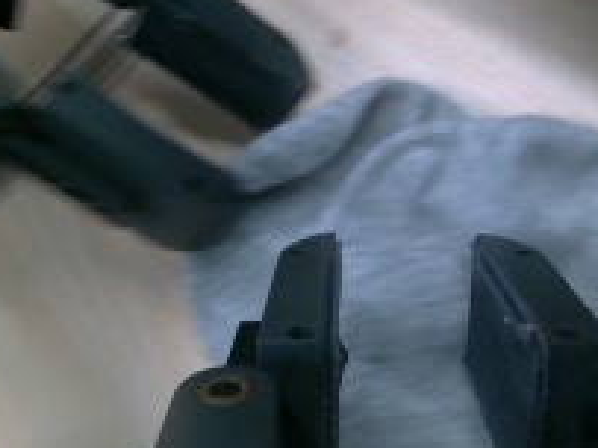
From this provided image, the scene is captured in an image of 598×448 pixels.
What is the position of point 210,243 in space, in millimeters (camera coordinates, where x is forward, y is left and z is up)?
(122, 16, -4)

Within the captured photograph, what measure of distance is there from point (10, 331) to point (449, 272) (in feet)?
0.408

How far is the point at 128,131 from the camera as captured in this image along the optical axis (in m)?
0.114

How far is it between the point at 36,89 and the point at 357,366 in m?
0.148

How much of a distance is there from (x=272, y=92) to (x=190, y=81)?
0.067ft

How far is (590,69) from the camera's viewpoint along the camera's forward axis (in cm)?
13.2

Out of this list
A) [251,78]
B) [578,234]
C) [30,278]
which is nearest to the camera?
[578,234]

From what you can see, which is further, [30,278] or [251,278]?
[30,278]

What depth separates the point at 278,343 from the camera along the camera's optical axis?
6.9 centimetres

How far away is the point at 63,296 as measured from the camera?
0.170 meters

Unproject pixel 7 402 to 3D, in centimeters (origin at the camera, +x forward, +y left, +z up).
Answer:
(16.4, 7.3, -4.5)

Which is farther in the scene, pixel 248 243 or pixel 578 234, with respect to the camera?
pixel 248 243

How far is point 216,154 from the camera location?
167mm

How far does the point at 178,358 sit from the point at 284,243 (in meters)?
0.042

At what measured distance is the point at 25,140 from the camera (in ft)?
0.377

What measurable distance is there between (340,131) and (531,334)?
0.066 metres

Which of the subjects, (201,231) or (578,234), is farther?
(201,231)

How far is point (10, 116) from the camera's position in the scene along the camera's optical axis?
0.108m

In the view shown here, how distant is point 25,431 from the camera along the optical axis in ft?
0.519

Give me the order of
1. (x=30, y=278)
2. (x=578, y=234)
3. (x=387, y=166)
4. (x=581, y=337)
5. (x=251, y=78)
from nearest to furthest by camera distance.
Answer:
(x=581, y=337) → (x=578, y=234) → (x=387, y=166) → (x=251, y=78) → (x=30, y=278)

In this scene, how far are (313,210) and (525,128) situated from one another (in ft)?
0.139

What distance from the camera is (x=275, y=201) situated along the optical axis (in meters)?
0.130

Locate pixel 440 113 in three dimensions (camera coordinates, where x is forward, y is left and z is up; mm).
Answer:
(138, -31, 24)
